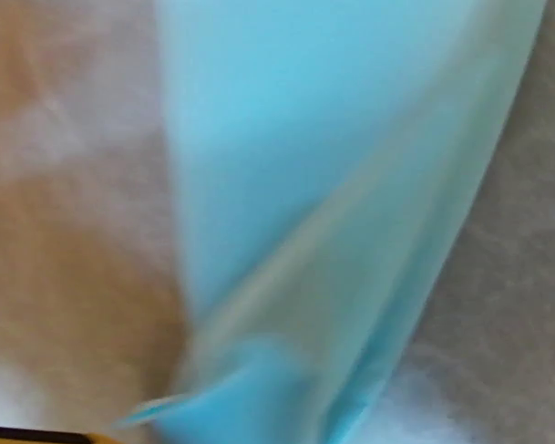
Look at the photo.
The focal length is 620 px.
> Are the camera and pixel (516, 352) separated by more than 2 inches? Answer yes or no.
yes
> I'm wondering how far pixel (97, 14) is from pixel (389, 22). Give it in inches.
3.4
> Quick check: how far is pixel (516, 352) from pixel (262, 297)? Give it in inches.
2.2
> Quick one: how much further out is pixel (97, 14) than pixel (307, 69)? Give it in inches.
1.4
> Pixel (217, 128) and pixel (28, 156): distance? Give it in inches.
3.1
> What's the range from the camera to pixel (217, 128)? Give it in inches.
5.3
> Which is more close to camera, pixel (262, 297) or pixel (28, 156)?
pixel (262, 297)
